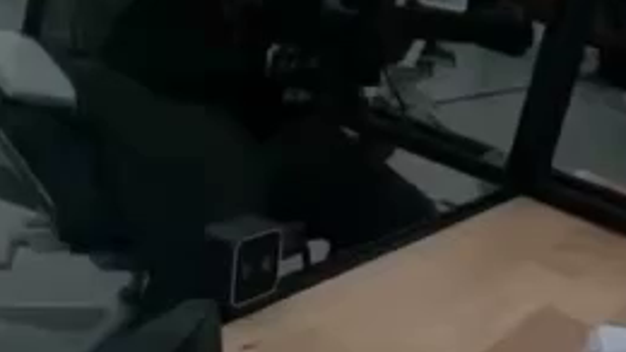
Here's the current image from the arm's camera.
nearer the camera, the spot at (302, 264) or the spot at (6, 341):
the spot at (302, 264)
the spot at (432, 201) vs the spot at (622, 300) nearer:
the spot at (622, 300)
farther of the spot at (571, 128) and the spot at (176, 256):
the spot at (571, 128)
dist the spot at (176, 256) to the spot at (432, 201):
296 millimetres
